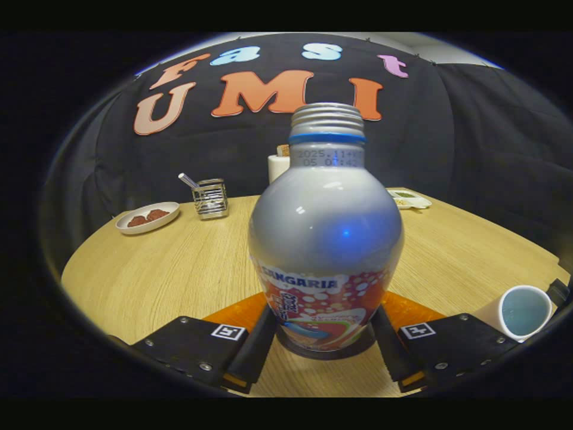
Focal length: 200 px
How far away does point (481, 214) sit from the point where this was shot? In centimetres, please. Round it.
61cm
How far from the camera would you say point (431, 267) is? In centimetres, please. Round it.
20cm
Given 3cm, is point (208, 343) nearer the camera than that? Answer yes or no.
no
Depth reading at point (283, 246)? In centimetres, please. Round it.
7cm
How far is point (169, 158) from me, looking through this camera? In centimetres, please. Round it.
58cm
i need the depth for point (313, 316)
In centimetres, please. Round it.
8cm
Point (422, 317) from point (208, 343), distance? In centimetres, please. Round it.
11cm
